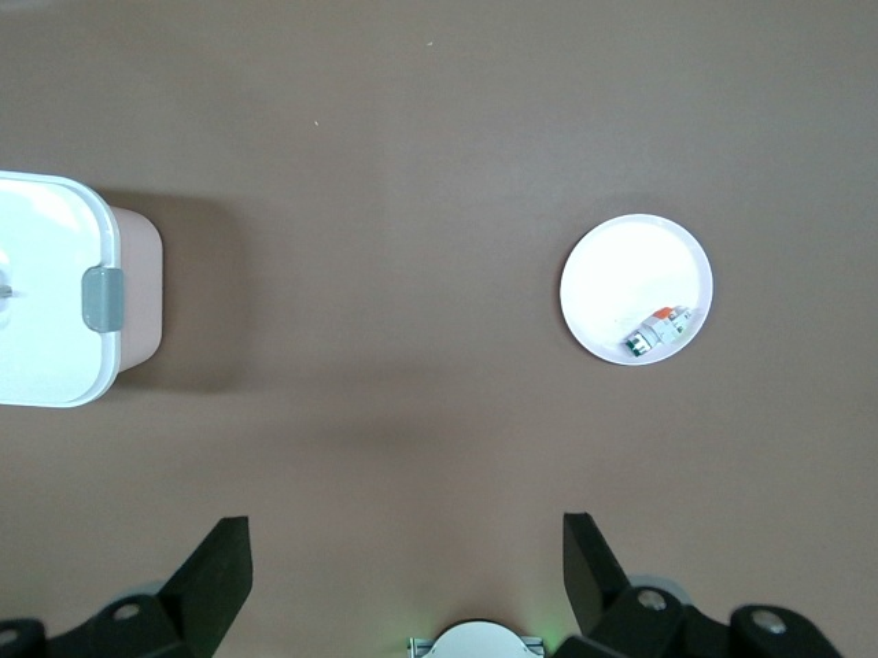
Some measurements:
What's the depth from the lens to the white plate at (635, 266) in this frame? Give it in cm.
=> 65.5 centimetres.
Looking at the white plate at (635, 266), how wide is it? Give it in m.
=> 0.185 metres.
